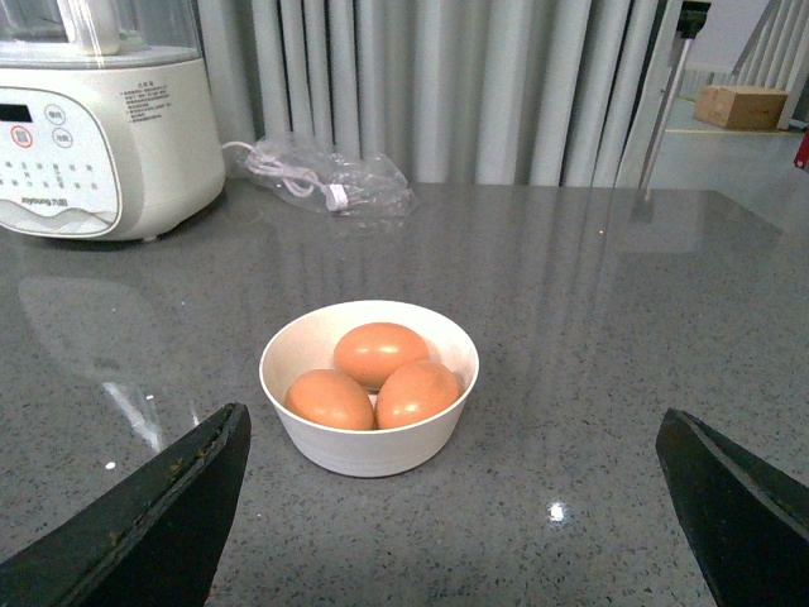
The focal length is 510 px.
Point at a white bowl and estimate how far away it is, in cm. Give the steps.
Pixel: (301, 347)
Opposite edges: (286, 431), (466, 332)
Size in the image = √((466 − 286)² + (431 − 332)²) = 205 px
Actual size ≈ 11.5 cm
Depth = focal length × actual size / size in the image = 510 × 11.5 / 205 = 28.6 cm
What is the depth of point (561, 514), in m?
0.244
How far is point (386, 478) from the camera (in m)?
0.262
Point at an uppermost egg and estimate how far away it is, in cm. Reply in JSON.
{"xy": [374, 348], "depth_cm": 29.5}
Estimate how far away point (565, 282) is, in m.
0.458
